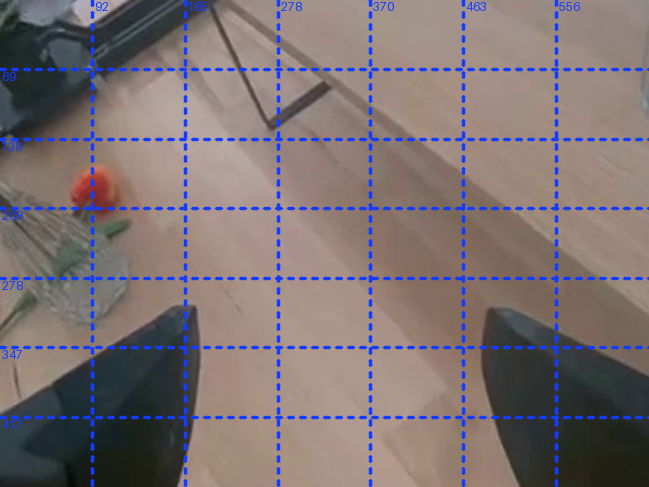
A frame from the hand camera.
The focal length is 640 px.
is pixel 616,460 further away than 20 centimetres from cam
Nope
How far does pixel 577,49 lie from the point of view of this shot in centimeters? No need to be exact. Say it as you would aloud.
Twenty-seven centimetres
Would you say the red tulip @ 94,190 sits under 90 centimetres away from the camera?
Yep
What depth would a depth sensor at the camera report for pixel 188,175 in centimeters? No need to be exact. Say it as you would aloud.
Fifty-two centimetres
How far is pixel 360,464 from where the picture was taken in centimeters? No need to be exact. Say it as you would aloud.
Thirty-five centimetres
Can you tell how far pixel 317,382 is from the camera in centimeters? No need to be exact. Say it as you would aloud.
Thirty-eight centimetres
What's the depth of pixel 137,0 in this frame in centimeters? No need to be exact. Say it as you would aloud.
Sixty-eight centimetres
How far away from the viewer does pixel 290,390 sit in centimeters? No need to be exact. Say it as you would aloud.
Thirty-eight centimetres
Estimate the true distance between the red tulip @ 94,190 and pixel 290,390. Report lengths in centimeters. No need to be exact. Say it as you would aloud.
Twenty-five centimetres
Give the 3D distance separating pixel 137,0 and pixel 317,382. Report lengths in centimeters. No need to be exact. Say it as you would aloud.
Fifty centimetres
